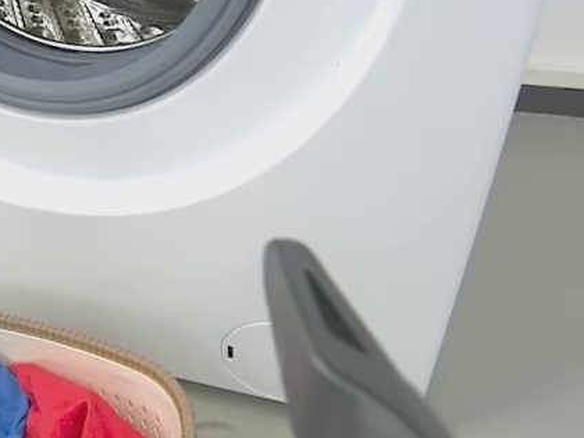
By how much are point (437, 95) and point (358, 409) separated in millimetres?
352

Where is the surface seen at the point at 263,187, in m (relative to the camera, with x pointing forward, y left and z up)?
(0.484, 0.021, 0.022)

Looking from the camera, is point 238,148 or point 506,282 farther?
point 506,282

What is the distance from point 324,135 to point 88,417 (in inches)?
10.40

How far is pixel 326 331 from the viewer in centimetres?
9.9

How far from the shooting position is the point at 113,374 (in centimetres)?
52.8

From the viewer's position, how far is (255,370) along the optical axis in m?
0.622

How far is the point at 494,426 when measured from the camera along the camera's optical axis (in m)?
0.689

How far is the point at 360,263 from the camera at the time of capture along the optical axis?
517mm

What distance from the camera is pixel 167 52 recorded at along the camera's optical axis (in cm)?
44.4

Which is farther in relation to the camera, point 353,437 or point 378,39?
point 378,39

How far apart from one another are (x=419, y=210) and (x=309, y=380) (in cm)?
39.1

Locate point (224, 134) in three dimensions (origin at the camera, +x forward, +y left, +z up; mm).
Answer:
(481, 47, 59)

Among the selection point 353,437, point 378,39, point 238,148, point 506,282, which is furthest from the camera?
point 506,282

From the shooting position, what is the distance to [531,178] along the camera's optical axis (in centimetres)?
97.5

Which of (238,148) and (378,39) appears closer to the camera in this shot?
(378,39)

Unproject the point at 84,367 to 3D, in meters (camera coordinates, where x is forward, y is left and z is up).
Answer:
(0.536, 0.166, -0.121)

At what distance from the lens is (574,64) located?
1029 millimetres

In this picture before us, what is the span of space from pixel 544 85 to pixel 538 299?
1.199 feet

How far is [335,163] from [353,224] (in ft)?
0.171

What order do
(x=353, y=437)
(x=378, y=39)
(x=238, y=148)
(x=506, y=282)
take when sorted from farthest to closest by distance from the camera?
1. (x=506, y=282)
2. (x=238, y=148)
3. (x=378, y=39)
4. (x=353, y=437)

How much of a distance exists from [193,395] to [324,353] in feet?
2.009

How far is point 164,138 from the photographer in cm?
49.0
